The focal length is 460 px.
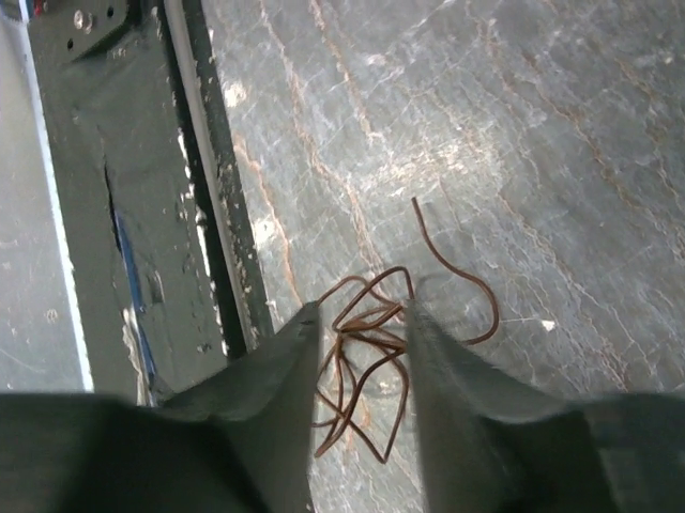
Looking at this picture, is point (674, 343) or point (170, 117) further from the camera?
point (170, 117)

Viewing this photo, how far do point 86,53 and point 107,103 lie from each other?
0.110ft

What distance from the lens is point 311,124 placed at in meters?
0.212

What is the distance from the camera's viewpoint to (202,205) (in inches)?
9.87

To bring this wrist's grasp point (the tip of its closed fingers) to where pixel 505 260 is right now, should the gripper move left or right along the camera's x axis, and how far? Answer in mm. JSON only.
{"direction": "right", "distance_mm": 55}

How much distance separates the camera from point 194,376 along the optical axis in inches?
10.04

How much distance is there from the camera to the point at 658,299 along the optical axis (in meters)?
0.145

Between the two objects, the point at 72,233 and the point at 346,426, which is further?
the point at 72,233

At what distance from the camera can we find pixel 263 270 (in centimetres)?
23.0

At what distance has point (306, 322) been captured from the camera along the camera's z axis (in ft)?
0.412

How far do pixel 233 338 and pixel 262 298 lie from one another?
30mm

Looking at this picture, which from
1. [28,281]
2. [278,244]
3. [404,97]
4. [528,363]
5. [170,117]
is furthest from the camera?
[28,281]

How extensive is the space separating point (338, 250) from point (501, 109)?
0.089m

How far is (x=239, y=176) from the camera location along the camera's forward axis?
0.236 meters

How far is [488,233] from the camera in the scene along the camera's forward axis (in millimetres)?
173

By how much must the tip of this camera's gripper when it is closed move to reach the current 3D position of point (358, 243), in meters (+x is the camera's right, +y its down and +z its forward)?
(0.000, -0.023, 0.053)

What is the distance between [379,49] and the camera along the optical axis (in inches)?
7.64

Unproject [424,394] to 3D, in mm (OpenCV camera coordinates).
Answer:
(20, 34, 113)

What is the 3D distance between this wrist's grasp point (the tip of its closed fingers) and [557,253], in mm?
73

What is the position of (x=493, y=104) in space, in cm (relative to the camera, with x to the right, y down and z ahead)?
(5.7, -5.7, 17.1)

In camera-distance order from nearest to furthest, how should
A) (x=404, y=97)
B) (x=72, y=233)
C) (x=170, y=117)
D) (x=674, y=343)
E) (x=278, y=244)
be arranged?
(x=674, y=343)
(x=404, y=97)
(x=278, y=244)
(x=170, y=117)
(x=72, y=233)

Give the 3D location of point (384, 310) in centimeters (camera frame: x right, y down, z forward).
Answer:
(1.8, 2.3, 19.7)

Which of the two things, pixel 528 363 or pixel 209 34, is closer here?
pixel 528 363

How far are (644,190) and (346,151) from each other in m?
0.116

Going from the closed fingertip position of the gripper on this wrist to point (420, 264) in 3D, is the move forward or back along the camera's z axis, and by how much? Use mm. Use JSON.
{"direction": "forward", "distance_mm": 38}

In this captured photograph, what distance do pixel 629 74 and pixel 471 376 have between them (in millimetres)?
127

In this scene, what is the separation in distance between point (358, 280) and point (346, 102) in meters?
0.079
